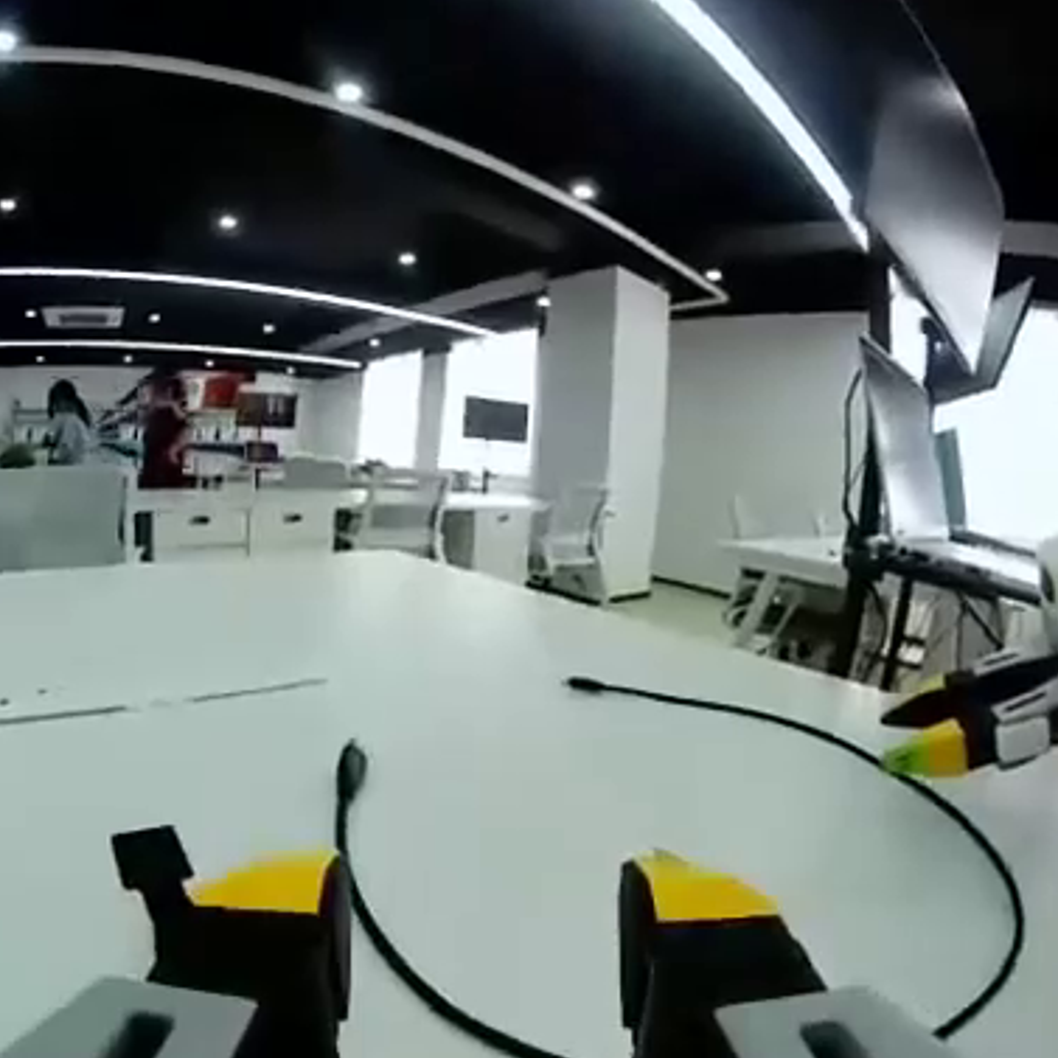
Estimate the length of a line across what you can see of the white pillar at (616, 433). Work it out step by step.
Physical size ≈ 102.0 cm
Opposite edges: (538, 429), (664, 436)
Size in pixels = √((664 − 538)² + (436 − 429)²) = 126 px
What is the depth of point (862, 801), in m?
0.308
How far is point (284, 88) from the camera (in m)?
1.869
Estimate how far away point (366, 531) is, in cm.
268.3
